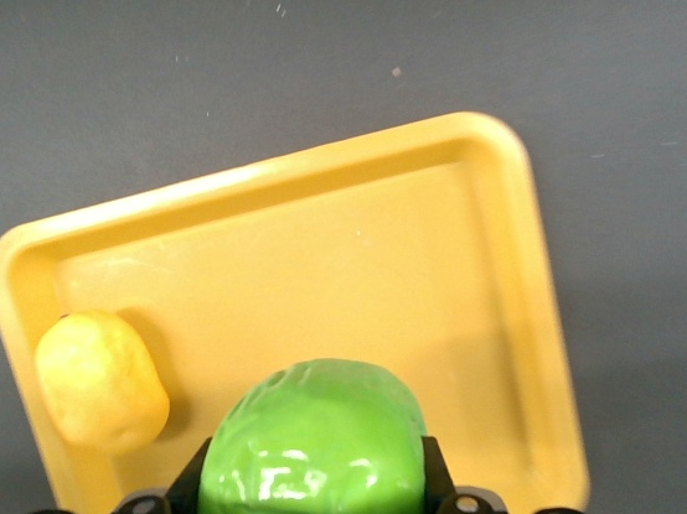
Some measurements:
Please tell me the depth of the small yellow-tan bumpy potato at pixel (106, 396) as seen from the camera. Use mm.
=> 272 millimeters
